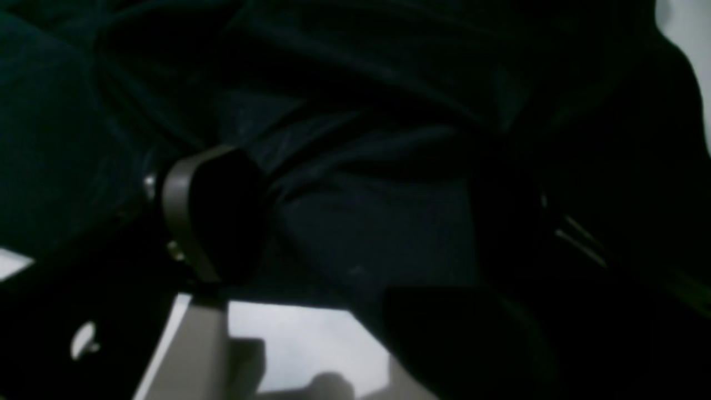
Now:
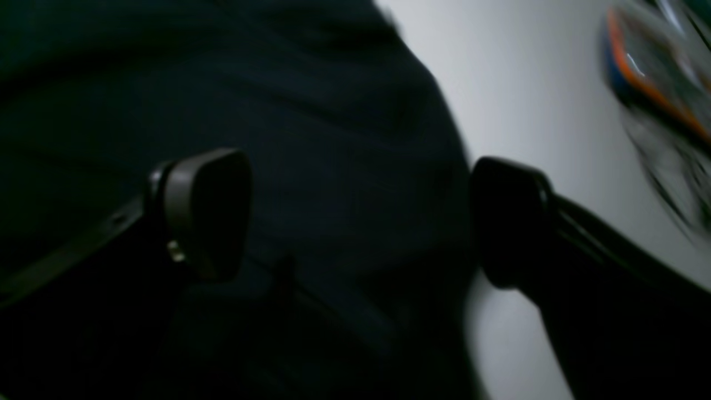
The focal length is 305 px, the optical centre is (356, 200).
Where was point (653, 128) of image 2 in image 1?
out of view
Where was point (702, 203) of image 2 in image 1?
out of view
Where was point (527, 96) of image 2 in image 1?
out of view
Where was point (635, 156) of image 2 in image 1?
out of view
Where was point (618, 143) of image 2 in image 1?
out of view
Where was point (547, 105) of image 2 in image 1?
out of view
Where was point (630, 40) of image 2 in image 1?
out of view
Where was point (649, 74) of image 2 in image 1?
out of view
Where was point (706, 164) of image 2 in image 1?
out of view
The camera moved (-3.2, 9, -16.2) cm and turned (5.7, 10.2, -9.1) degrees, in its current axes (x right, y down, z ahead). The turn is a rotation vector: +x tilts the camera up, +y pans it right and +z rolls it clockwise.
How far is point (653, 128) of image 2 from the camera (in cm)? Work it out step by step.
In image 1: out of view, so can't triangulate
Depth ~ 33.9 cm
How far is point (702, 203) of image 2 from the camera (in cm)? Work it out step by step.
In image 1: out of view, so can't triangulate
Depth ~ 31.1 cm
